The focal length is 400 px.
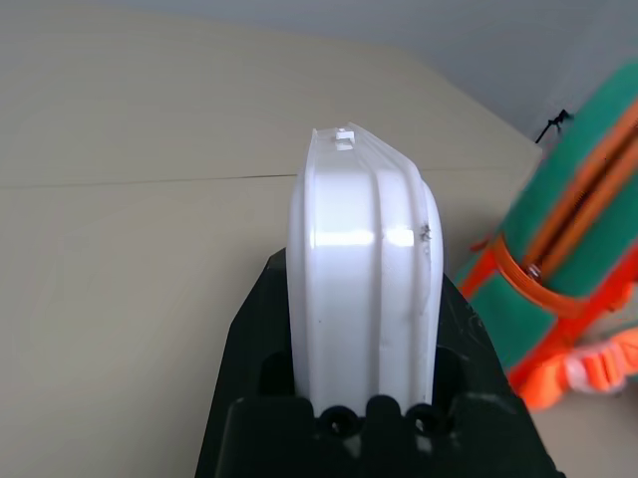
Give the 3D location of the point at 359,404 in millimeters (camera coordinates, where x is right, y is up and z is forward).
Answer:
(7, -29, 70)

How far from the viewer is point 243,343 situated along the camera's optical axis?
7.7cm

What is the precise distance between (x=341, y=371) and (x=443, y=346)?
0.77 inches

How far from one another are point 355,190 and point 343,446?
0.137 feet

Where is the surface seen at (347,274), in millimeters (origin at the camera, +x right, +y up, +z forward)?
(5, -6, 68)

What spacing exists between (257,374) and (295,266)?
2.0cm

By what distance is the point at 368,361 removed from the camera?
2.73 inches

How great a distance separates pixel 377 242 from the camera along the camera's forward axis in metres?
0.067

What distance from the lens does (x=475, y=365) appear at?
0.069m

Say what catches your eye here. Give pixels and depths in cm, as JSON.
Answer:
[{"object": "case", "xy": [363, 269], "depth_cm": 6.8}]

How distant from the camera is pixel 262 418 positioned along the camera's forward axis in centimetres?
6.0

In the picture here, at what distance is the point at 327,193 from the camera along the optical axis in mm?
71

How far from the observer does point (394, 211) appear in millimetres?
69

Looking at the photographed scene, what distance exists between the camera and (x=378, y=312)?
6.8 cm
